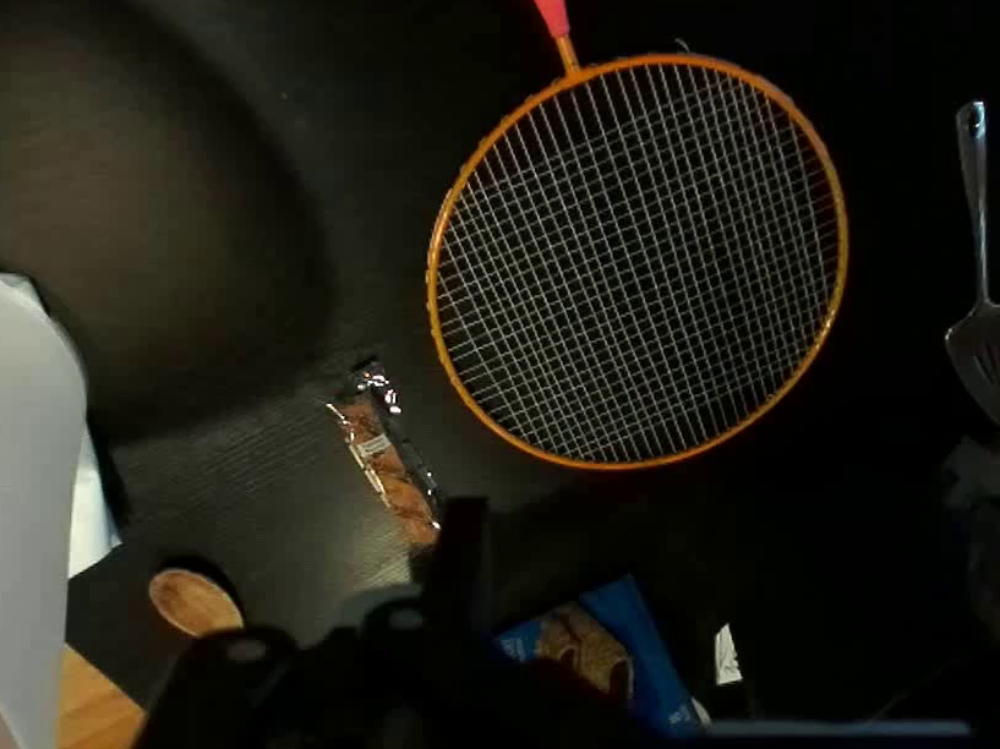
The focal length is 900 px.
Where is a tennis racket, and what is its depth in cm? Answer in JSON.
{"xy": [638, 263], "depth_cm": 60.8}
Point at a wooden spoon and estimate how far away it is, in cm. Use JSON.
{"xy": [196, 601], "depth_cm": 65.0}
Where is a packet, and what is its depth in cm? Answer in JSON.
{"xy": [389, 468], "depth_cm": 64.2}
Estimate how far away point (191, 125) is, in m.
0.51
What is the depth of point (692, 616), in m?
0.78
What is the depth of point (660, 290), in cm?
62.1
